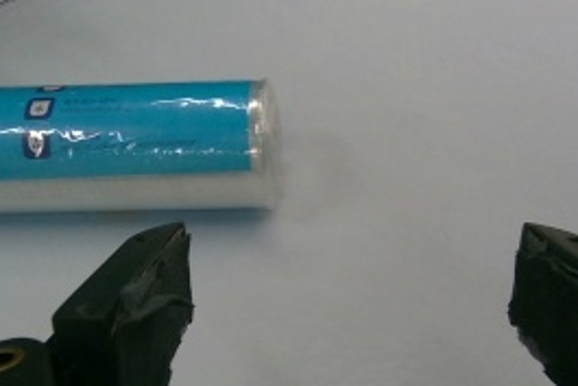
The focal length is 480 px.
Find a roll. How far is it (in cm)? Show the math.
Pixel: (70, 142)
Endpoints: (63, 85), (65, 209)
Apparent size = √((65 − 63)² + (209 − 85)²) = 124 px
Real size ≈ 5.4 cm
Depth = focal length × real size ÷ apparent size = 480 × 5.4 ÷ 124 = 20.9 cm
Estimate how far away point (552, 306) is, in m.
0.083
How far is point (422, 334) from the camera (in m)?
0.193
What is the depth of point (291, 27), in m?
0.321
